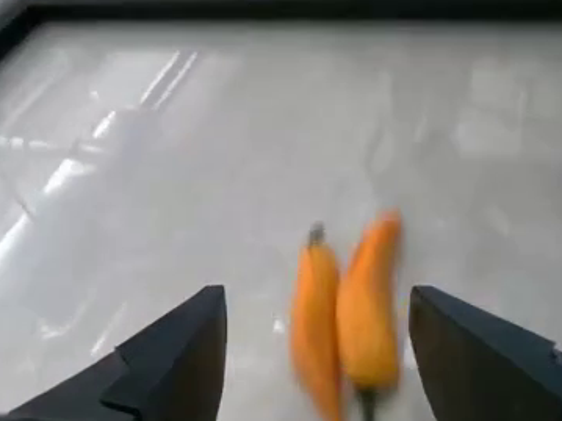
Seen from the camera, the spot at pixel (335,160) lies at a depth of eighteen centimetres.
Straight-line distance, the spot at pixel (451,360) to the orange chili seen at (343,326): four centimetres.
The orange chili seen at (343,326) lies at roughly thirteen centimetres from the camera.
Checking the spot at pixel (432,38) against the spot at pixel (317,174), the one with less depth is the spot at pixel (317,174).
